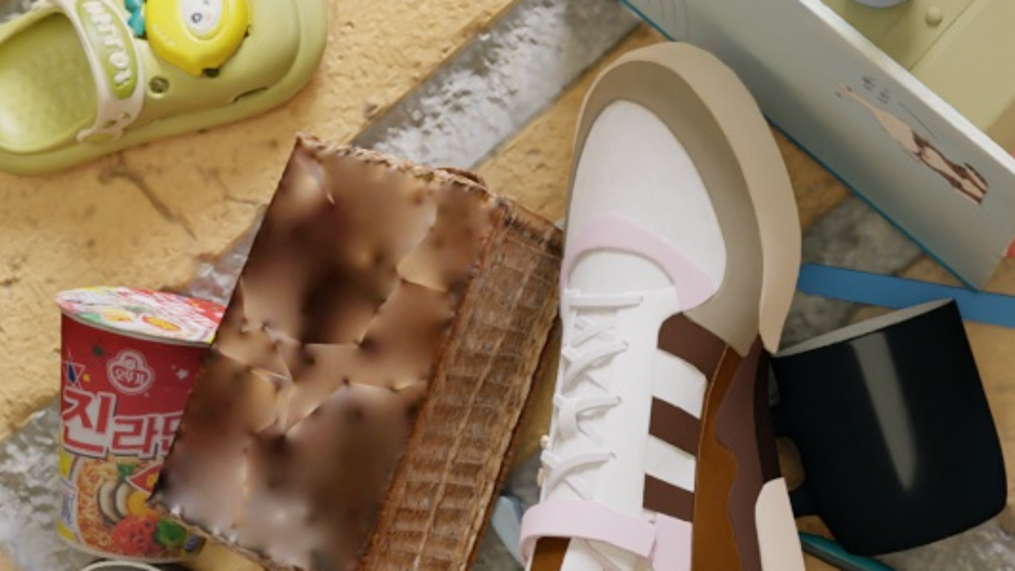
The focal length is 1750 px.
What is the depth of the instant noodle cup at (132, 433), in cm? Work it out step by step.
Endpoints: (141, 289), (115, 557)
Actual size ≈ 12.5 cm
Apparent size = sqrt((141 - 115)^2 + (557 - 289)^2) = 269 px
Distance from the camera = focal length * actual size / apparent size = 1750 * 12.5 / 269 = 81.3 cm
